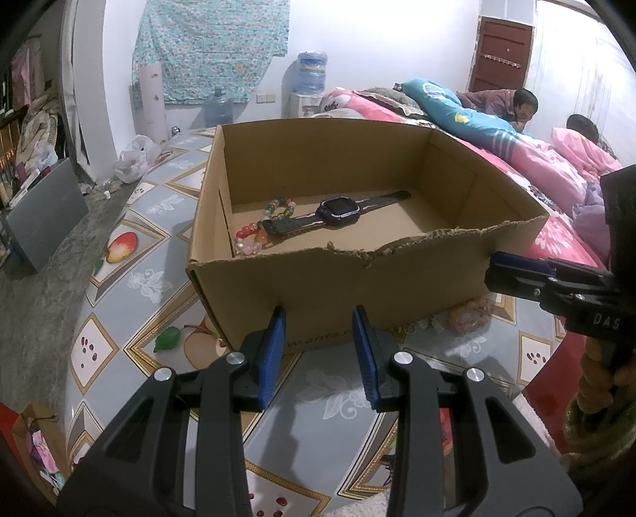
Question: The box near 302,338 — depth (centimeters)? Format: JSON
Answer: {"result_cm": 15.7}

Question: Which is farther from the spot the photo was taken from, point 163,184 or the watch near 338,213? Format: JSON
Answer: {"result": "point 163,184"}

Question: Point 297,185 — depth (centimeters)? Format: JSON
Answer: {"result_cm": 31.3}

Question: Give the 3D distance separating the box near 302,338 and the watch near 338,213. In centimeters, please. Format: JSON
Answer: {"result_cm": 16.7}

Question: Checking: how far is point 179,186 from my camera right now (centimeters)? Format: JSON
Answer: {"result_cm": 33.4}

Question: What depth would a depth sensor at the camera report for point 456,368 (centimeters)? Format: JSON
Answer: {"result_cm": 17.2}

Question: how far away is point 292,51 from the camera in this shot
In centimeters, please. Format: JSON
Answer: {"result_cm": 154.3}

